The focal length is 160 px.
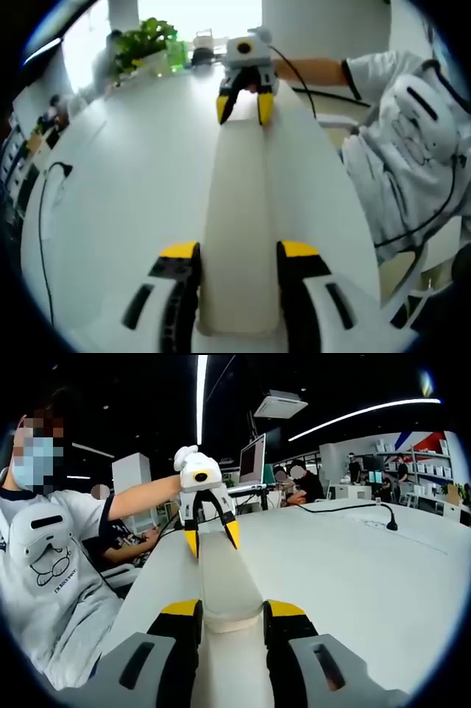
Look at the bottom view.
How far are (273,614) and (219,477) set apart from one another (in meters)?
0.247

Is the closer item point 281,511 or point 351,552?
point 351,552

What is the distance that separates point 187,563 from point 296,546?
0.209 m

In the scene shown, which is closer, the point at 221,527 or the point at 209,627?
the point at 209,627

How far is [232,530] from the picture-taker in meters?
0.277

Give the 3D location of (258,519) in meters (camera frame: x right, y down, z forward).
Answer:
(0.091, -0.042, 0.556)

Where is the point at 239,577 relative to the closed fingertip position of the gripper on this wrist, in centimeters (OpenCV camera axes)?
(-0.5, -0.7, 2.5)

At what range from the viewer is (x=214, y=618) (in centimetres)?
10.7

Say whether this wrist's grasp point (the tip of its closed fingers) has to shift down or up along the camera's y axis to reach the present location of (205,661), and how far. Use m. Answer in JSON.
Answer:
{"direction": "down", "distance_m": 0.050}

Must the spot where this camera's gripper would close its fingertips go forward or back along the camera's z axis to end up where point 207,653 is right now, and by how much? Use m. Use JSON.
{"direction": "back", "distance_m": 0.029}

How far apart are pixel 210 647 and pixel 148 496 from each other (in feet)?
1.227

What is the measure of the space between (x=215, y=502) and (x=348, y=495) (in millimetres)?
3442

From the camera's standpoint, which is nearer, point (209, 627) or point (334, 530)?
point (209, 627)

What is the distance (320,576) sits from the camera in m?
0.178

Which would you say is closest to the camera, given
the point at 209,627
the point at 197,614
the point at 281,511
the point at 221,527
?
the point at 197,614

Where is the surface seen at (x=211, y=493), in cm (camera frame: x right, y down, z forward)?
(-4.4, -7.4, 30.0)

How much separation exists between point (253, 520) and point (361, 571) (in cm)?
42.6

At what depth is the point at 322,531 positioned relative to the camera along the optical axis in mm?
336

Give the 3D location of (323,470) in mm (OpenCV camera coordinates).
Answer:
(3429, -2329, 4869)

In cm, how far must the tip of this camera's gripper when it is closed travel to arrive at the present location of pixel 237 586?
1.4

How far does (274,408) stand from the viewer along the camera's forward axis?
2.423 m

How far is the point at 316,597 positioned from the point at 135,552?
0.892 m

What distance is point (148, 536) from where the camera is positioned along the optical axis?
37.59 inches

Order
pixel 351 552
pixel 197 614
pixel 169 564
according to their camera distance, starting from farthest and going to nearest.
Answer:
pixel 169 564 → pixel 351 552 → pixel 197 614

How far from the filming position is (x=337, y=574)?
171 mm

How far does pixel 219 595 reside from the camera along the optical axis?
128 millimetres

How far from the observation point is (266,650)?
0.096 meters
